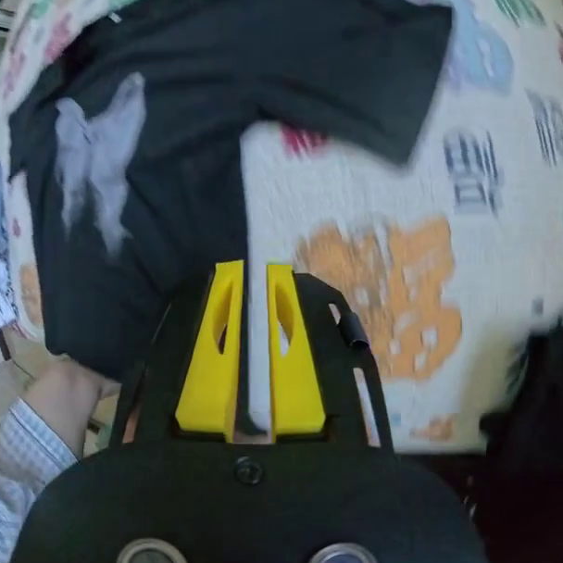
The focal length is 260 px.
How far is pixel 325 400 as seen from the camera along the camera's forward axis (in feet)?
0.216

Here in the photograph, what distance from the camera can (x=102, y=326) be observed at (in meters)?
0.337

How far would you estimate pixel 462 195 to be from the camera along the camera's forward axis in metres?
0.185

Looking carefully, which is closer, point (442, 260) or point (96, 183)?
point (442, 260)

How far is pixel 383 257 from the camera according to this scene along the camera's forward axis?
8.45 inches

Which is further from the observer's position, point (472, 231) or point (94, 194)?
point (94, 194)

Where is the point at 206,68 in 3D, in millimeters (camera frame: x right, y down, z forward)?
(-69, -212, 199)

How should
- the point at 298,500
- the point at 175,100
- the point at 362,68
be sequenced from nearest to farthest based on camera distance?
the point at 298,500 < the point at 362,68 < the point at 175,100

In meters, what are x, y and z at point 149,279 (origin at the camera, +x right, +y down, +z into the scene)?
(-0.156, -0.002, 0.283)

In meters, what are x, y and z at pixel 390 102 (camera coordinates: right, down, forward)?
(0.094, -0.146, 0.176)

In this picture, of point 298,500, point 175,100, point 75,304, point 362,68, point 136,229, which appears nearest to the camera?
point 298,500

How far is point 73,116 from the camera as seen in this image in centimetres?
25.6

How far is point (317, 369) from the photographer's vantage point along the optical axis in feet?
0.244

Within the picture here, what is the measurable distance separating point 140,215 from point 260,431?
30.5 cm

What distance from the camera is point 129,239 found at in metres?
0.275

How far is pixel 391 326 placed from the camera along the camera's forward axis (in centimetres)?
22.7

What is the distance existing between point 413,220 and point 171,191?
232 millimetres

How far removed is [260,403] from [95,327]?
0.284 meters

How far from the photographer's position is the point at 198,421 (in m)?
0.058

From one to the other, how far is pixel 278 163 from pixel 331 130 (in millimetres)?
55

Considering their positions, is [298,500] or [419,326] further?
[419,326]

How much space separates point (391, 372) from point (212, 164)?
10.49 inches

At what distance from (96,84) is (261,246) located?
328 mm
